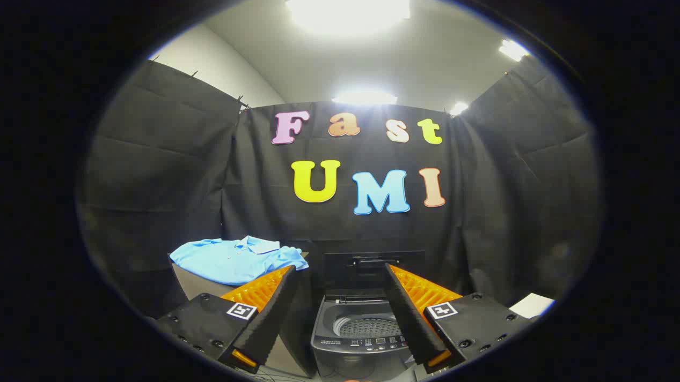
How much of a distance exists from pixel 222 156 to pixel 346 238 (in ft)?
3.519

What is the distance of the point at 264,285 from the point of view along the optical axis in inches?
3.97

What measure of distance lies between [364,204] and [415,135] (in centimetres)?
70.8

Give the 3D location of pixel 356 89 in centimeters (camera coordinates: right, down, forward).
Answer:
(25.3, -188.3, 236.5)

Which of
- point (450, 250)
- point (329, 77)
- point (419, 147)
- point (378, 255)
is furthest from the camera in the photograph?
point (329, 77)

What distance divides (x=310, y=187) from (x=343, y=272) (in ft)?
2.402

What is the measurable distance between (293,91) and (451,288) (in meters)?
3.532

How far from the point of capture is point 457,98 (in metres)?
1.998

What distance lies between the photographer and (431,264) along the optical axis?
963 millimetres

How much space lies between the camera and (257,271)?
1.005 ft

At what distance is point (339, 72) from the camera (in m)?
1.988

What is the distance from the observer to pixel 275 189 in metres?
1.114

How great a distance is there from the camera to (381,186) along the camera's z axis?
1103mm

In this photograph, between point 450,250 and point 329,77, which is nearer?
point 450,250

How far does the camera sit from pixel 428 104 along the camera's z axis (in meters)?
2.408

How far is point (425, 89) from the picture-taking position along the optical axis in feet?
6.711

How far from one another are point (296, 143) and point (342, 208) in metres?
0.631

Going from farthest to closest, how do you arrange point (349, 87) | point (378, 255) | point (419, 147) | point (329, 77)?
1. point (349, 87)
2. point (329, 77)
3. point (419, 147)
4. point (378, 255)

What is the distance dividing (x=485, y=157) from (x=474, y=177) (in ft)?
0.619

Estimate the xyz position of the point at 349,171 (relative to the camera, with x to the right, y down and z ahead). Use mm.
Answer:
(61, -153, 1170)

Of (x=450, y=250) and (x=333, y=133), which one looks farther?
(x=333, y=133)

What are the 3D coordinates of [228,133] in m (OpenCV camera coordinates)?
(-0.851, -0.519, 1.084)

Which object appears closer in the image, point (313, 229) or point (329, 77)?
point (313, 229)
